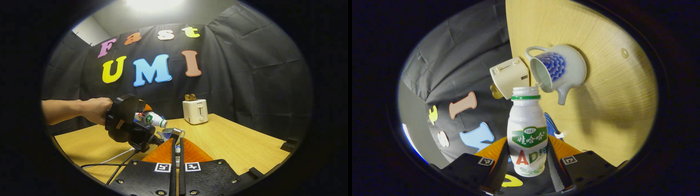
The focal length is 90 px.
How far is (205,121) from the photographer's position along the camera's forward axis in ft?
1.711

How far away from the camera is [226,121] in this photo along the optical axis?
1.488 ft

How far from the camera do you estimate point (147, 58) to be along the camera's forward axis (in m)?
0.783

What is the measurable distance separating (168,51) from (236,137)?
93.6 centimetres

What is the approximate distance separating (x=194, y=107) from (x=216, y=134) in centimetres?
23.4

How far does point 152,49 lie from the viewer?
31.31 inches

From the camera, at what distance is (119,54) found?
77.8 cm

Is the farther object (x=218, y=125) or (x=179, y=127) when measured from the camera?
(x=179, y=127)

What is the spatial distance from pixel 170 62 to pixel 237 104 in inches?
28.26

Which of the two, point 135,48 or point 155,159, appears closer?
point 155,159

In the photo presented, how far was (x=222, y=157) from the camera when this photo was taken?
0.532ft

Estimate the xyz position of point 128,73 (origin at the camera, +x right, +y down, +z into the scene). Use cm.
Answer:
(-44.4, -27.0, 76.1)

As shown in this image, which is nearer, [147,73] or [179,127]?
[179,127]

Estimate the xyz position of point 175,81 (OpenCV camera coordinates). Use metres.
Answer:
(0.011, -0.168, 0.780)

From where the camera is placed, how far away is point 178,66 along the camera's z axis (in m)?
0.785

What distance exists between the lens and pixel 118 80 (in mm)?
752

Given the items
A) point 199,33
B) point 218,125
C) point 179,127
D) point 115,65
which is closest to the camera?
point 218,125

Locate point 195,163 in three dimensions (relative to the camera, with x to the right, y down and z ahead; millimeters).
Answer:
(20, 70, 62)

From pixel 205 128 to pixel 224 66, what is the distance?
637mm

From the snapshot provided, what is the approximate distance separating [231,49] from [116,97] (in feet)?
3.956

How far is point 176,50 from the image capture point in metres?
0.799

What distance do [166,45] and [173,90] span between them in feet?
1.858

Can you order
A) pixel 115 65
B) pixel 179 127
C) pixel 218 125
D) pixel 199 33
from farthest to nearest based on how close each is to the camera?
pixel 199 33 → pixel 115 65 → pixel 179 127 → pixel 218 125
